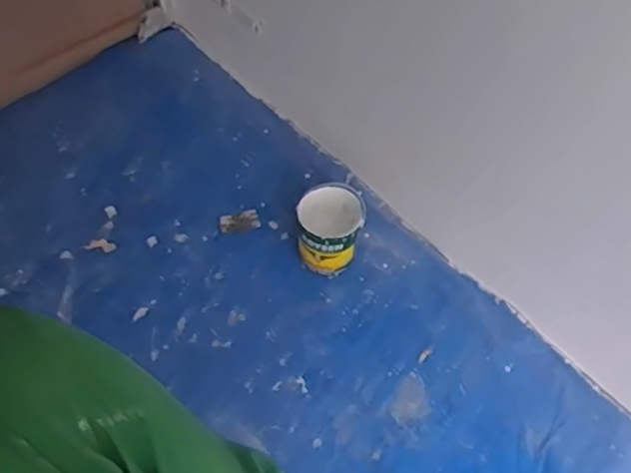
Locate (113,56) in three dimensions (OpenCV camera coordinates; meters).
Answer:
(-0.670, -0.597, 2.111)

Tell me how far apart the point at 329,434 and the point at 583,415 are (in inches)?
24.39

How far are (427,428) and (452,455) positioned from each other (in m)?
0.083

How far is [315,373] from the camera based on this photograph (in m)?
1.602

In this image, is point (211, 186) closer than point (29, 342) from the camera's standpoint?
No

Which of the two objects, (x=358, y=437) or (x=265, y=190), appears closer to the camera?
(x=358, y=437)

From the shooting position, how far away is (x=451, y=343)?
1645mm

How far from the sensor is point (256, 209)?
1856mm

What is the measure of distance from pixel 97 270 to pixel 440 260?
940 mm

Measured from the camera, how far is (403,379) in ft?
5.265

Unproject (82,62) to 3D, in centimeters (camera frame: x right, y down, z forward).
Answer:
(-75.6, -56.5, 206.7)

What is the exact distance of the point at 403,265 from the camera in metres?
1.779

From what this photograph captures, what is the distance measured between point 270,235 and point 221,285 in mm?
202

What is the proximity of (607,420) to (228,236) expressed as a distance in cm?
108.7

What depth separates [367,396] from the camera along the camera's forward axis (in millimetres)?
1579

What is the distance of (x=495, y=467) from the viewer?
1.491 m

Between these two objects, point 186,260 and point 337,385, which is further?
point 186,260

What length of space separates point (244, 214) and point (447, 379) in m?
0.732

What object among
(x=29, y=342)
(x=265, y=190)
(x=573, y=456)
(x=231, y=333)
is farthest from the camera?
(x=265, y=190)

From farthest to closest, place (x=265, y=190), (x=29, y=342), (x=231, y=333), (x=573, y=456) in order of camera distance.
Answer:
(x=265, y=190) → (x=231, y=333) → (x=573, y=456) → (x=29, y=342)

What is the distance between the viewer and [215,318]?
1.704 metres

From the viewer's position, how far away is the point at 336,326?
1.687 m

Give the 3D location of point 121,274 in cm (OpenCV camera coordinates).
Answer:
(-52.8, 10.5, 173.3)
